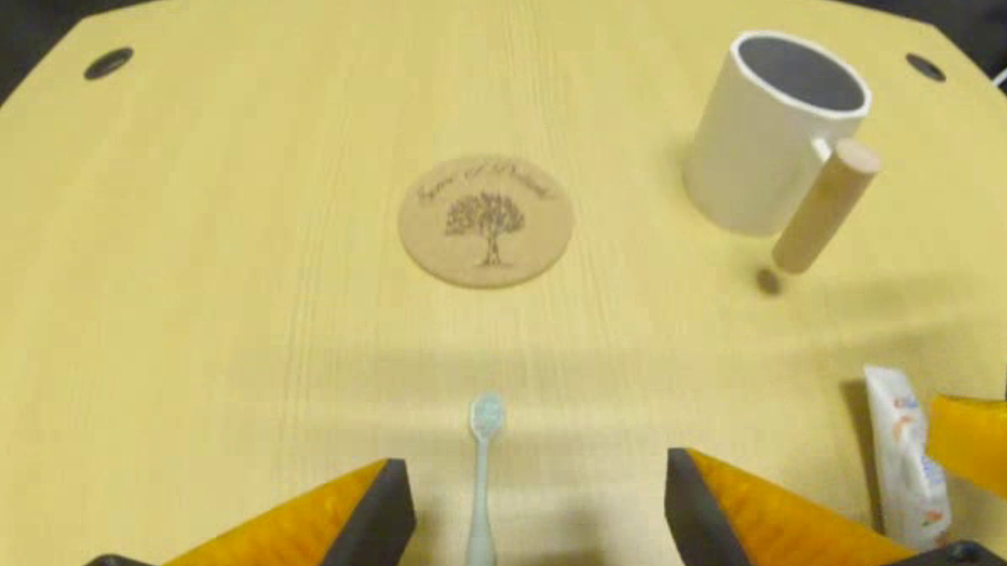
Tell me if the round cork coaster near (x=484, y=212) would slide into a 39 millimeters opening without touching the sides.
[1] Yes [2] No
[2]
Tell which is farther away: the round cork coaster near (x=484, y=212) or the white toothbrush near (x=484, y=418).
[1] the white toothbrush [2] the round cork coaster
[2]
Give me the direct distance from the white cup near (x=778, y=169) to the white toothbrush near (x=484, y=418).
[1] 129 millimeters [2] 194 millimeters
[2]
